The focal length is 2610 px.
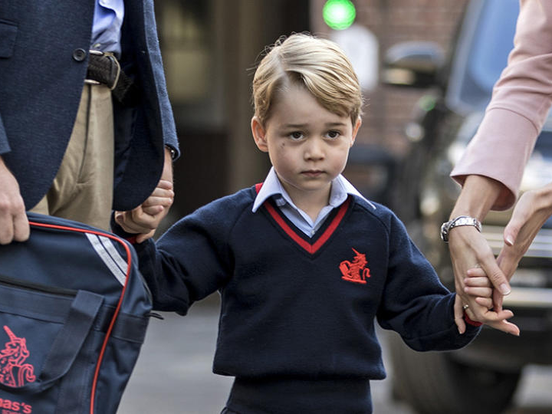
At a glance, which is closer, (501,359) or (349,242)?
(349,242)

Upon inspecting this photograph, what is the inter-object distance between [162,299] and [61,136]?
0.41m

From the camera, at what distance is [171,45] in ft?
89.5

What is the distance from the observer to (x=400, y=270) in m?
5.80

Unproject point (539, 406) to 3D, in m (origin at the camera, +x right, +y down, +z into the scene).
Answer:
(1.40, 1.06, 13.85)

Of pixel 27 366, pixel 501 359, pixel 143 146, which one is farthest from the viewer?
pixel 501 359

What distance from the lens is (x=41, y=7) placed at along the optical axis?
5.54 m

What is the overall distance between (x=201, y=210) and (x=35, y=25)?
23.4 inches

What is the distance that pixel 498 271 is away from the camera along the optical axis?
5.64 m

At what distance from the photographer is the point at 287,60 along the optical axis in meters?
5.71

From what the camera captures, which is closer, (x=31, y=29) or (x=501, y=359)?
(x=31, y=29)

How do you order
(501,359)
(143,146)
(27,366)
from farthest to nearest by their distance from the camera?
(501,359) > (143,146) > (27,366)

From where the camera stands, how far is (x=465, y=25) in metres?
12.6

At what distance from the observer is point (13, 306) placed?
5095mm

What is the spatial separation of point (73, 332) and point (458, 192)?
577 centimetres

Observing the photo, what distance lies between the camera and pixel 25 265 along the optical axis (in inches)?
203

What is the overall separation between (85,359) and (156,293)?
0.53 metres

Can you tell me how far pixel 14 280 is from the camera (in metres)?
5.12

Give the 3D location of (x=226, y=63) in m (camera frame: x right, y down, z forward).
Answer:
(-0.51, -1.48, 26.91)

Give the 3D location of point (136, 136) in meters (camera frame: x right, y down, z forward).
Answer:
(-0.33, -0.17, 6.18)

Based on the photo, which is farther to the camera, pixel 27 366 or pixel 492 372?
pixel 492 372

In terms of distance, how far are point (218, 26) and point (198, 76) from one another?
2.88 feet

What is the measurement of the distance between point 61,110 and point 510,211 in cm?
507
